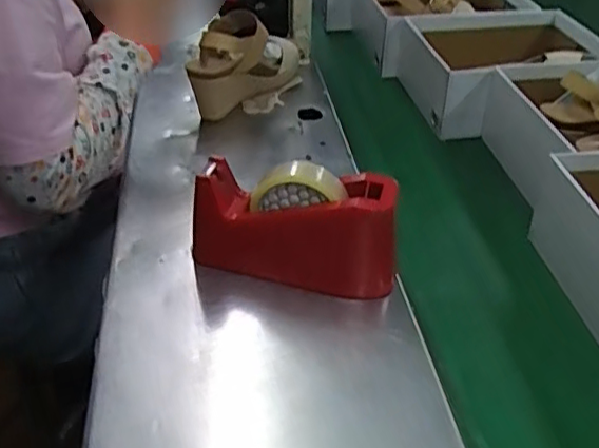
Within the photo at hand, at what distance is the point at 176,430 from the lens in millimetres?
535

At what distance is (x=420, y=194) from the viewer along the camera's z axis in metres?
0.838

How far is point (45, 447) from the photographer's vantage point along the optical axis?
1246 millimetres

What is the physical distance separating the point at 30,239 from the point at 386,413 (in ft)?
1.699

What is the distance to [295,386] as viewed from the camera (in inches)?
22.21

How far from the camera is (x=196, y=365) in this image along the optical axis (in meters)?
0.586

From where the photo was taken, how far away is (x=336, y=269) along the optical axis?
25.85 inches

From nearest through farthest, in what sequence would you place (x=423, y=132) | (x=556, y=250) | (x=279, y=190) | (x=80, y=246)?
(x=279, y=190), (x=556, y=250), (x=80, y=246), (x=423, y=132)

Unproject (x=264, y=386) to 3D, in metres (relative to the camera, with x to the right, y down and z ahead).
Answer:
(-0.030, 0.136, 0.560)

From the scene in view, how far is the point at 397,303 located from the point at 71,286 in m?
0.438

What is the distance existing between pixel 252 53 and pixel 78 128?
0.992 ft

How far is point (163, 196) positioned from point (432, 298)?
1.109 feet

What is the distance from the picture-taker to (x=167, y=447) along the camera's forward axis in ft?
1.718

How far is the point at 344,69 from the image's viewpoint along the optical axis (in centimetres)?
120.5

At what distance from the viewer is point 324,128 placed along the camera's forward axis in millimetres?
965

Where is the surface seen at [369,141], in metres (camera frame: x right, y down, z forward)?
(0.096, -0.113, 0.918)

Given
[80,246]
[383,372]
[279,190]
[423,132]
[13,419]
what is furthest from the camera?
[13,419]

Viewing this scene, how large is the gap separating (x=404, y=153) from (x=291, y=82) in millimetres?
250

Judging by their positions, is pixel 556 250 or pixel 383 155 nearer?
pixel 556 250

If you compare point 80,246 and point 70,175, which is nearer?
point 70,175

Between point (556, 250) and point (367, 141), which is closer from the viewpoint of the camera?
point (556, 250)

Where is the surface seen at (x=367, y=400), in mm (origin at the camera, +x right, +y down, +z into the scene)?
(57, 147, 559)

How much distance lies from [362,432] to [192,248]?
0.274m
